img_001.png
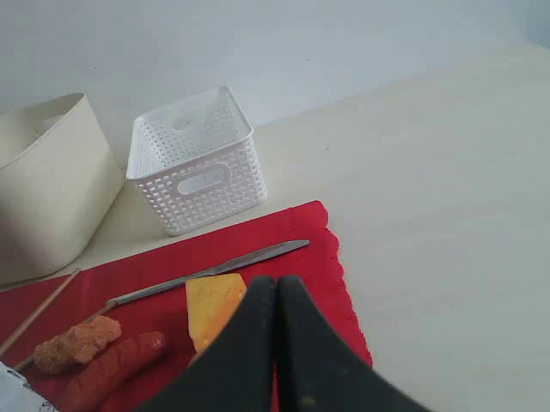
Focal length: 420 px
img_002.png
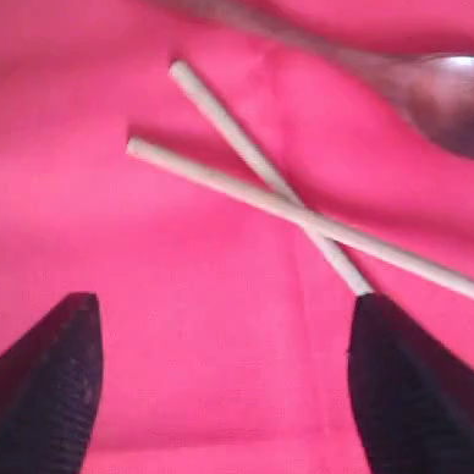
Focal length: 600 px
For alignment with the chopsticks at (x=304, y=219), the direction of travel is right.
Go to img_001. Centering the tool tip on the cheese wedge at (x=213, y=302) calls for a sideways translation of five centimetres left.
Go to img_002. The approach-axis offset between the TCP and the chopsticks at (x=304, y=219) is eleven centimetres.
